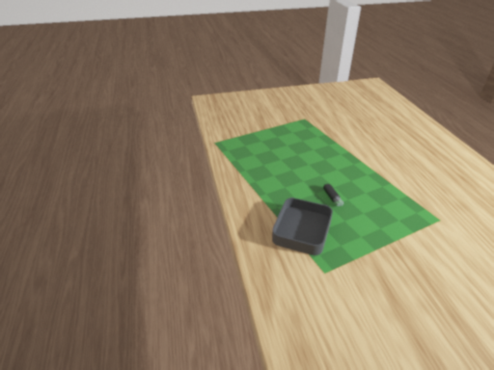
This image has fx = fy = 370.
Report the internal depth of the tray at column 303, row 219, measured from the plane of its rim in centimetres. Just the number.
2
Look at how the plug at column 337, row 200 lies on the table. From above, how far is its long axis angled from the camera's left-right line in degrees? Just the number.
73
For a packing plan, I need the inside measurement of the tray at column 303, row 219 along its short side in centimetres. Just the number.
8
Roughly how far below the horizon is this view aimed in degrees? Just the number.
38
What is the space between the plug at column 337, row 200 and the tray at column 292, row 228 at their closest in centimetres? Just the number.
3
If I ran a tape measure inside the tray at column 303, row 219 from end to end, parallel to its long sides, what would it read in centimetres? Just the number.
9
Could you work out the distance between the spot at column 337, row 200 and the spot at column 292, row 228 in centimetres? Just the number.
10
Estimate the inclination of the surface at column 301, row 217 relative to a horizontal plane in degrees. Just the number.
0
